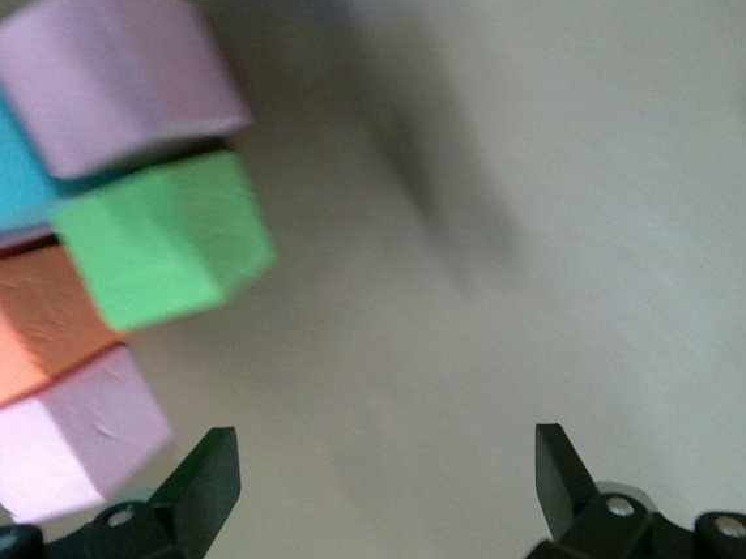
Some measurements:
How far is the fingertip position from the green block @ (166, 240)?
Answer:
12.2 centimetres
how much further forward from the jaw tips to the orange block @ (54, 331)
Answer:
9.2 centimetres
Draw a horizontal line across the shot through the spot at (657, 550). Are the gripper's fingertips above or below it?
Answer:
above
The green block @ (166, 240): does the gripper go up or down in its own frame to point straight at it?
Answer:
up
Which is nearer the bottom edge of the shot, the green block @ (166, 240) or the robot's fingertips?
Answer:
the robot's fingertips
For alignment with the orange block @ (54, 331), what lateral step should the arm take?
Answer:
17.4 centimetres left
